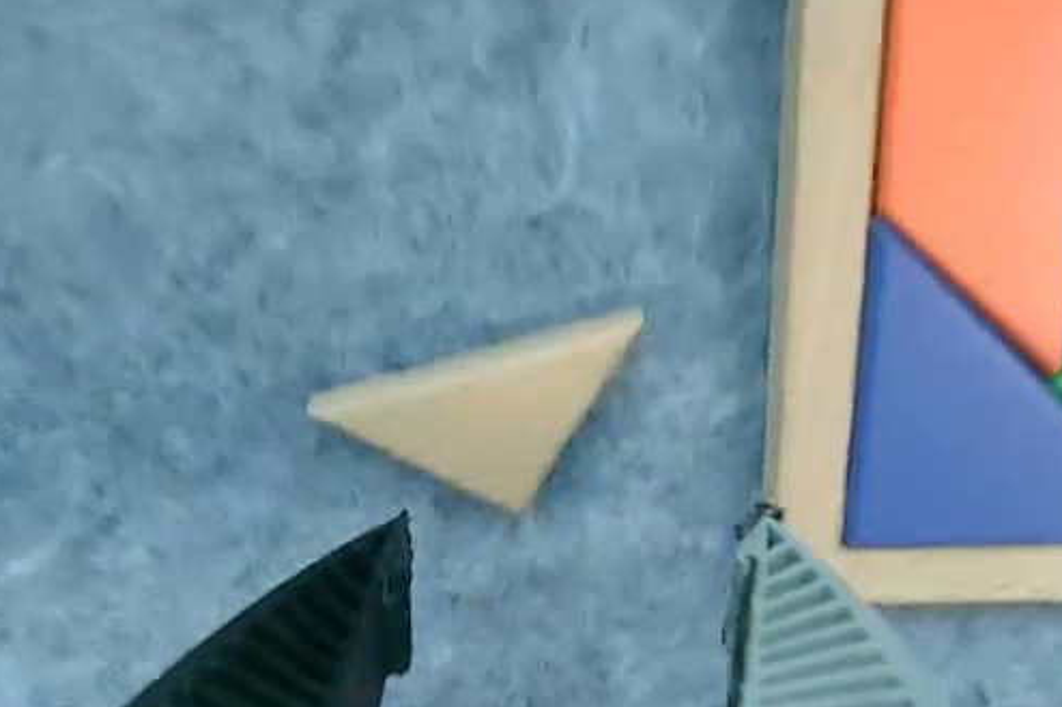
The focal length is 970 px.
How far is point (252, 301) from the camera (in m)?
0.141
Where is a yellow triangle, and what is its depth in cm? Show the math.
Position in the image: (484, 420)
Opposite edges: (472, 353), (515, 510)
Size in pixels = √((515 - 472)² + (510 - 353)²) = 163 px
Real size ≈ 2.5 cm
Distance = focal length · real size / size in pixels = 970 · 2.5 / 163 = 14.9 cm
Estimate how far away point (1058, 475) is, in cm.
13.4
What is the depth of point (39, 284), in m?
0.142
